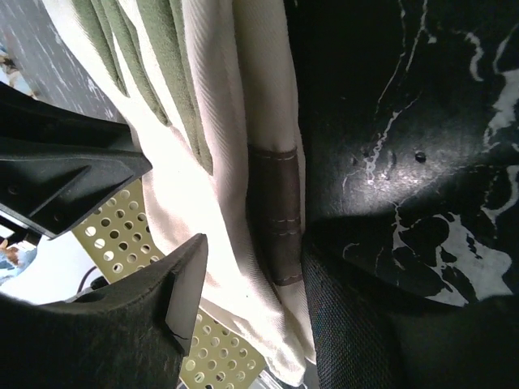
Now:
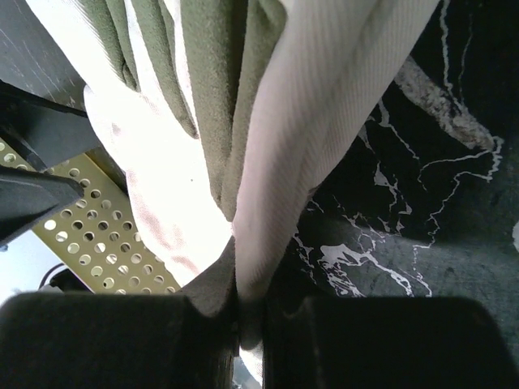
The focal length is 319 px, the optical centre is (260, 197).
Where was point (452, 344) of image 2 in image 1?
on the gripper
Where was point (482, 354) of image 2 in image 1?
on the gripper
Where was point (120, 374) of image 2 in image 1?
on the gripper
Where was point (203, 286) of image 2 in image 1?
on the gripper
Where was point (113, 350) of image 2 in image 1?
on the gripper
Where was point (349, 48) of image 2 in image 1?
out of view
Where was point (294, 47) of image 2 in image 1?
out of view
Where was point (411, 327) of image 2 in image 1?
on the gripper
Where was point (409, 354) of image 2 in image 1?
on the gripper
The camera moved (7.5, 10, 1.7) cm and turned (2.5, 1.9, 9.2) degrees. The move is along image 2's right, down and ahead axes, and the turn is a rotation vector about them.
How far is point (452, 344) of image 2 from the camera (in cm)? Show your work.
Match in image 1: it moves with the camera, so can't triangulate
Depth ≈ 3.0 cm
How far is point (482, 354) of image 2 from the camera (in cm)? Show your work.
Match in image 1: it moves with the camera, so can't triangulate
Depth ≈ 3.0 cm
